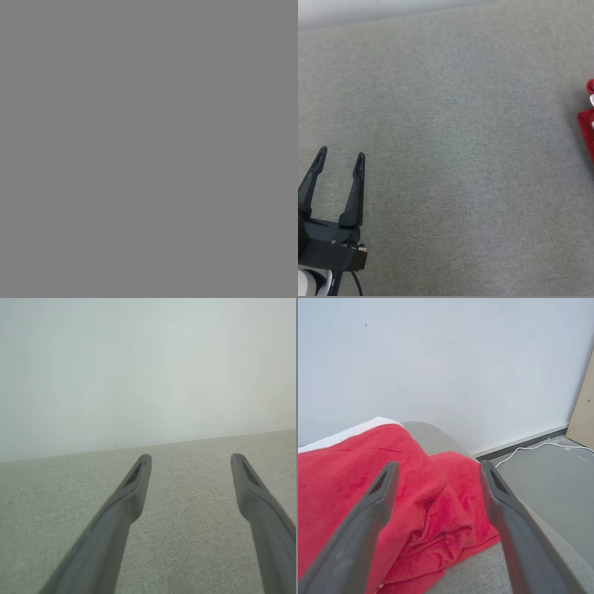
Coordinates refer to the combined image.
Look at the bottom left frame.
Which is the more faraway one, the point at (x=104, y=440) or the point at (x=135, y=317)?
=> point at (x=104, y=440)
Along the camera's depth axis, how much farther is the point at (x=1, y=449) than the point at (x=16, y=341), in cm?
=> 7.0
Estimate the camera's range to the point at (x=88, y=473). I need it in cm.
=> 27.0
quick q: the point at (x=268, y=322) under 19 cm from the cam? Reply YES or NO.
=> NO
Depth of the point at (x=219, y=415) from the viewer, in cm?
=> 53.9
